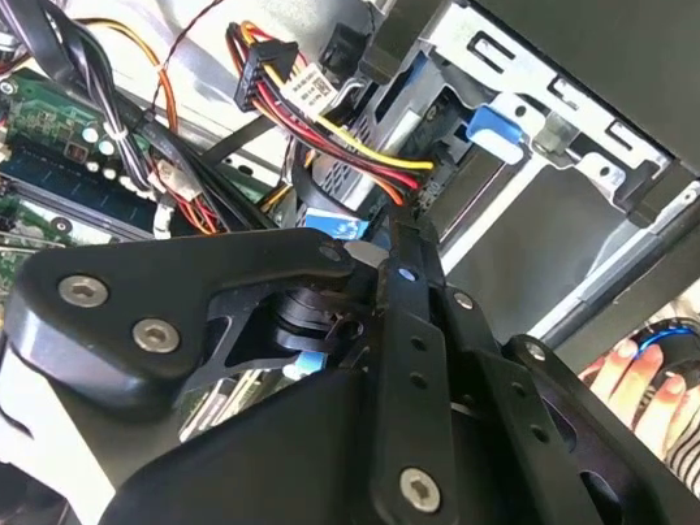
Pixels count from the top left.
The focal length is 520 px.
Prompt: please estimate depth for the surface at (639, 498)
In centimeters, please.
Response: About 8.5 cm

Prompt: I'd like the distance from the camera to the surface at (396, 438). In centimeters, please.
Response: About 6.8 cm

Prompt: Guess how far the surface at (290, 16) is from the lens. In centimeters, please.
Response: About 27.0 cm

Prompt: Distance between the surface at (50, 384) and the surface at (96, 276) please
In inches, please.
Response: About 0.7 in

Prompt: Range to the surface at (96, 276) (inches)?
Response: About 3.0 in

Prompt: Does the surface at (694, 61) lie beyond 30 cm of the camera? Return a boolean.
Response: False

